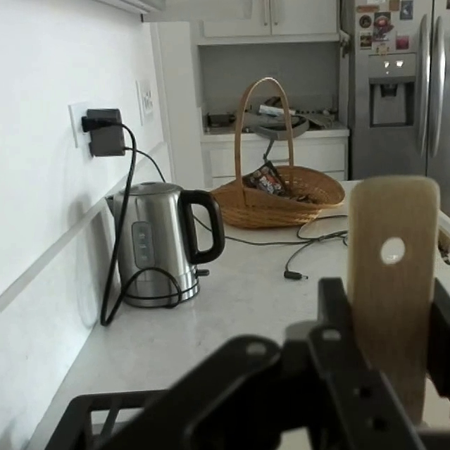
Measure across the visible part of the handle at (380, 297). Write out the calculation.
Actual size: about 2.3 cm
Endpoints: (348, 296), (431, 300)
Size in pixels = sqrt((431 - 348)^2 + (300 - 296)^2) = 83 px
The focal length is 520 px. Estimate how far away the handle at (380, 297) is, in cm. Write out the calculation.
Distance from the camera = focal length * actual size / size in pixels = 520 * 2.3 / 83 = 14.4 cm
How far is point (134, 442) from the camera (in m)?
0.09
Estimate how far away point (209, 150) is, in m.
2.81
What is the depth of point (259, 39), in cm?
291.2
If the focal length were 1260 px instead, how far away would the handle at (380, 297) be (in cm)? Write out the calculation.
Distance from the camera = focal length * actual size / size in pixels = 1260 * 2.3 / 83 = 34.9 cm
